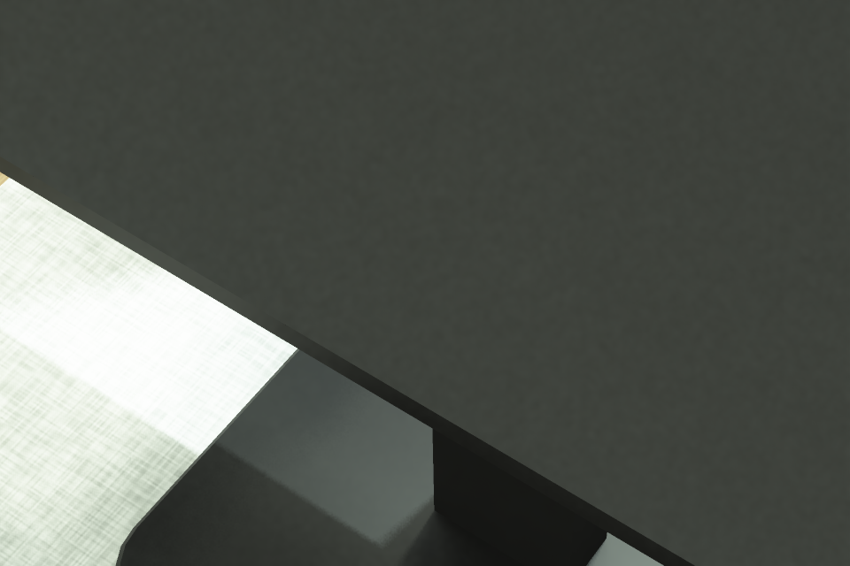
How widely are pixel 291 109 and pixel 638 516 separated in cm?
15.6

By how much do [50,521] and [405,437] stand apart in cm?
13.0

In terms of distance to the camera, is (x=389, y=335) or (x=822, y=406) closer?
(x=822, y=406)

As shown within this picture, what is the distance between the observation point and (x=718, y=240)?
0.433 metres

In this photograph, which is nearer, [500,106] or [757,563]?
[500,106]

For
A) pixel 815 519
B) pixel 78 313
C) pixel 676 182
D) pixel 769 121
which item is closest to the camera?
pixel 769 121

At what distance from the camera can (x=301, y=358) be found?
0.691 m

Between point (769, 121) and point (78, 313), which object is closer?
point (769, 121)

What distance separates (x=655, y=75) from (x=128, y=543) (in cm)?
31.4

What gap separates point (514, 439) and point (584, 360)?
2.47 inches

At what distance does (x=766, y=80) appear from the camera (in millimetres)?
386

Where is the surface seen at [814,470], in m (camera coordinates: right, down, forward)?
(0.099, 0.048, 0.474)

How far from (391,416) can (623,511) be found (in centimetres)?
14.6

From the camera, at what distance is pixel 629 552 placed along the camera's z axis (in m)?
0.640

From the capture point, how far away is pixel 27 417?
68.9 cm

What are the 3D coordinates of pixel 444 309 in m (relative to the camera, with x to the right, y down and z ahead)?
(0.006, 0.008, 0.531)

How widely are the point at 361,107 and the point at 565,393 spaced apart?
0.101 metres

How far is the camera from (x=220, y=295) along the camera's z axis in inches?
24.22

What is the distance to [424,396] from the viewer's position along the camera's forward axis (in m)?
0.575

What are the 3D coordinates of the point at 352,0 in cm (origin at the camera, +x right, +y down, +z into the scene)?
(-1.8, -6.9, 45.6)

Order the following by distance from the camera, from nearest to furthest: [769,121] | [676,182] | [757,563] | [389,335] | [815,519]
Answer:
[769,121] → [676,182] → [815,519] → [757,563] → [389,335]

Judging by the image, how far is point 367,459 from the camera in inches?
26.16

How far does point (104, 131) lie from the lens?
22.96 inches
